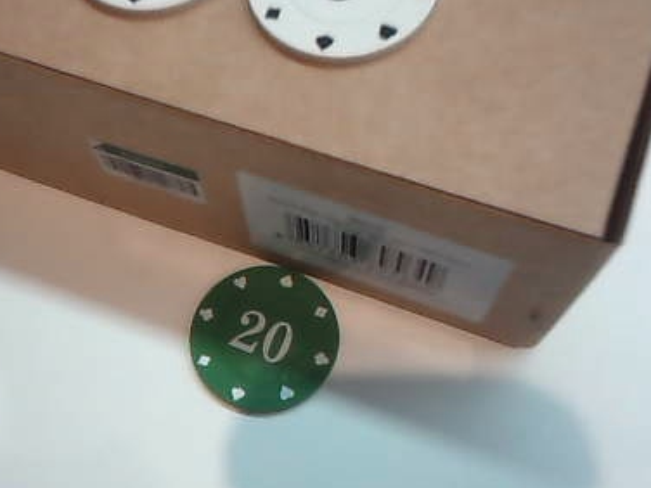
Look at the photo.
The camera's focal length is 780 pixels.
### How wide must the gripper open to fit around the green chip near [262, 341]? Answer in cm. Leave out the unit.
4

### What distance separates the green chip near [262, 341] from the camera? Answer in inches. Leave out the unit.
8

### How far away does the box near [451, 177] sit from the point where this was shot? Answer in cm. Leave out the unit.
14

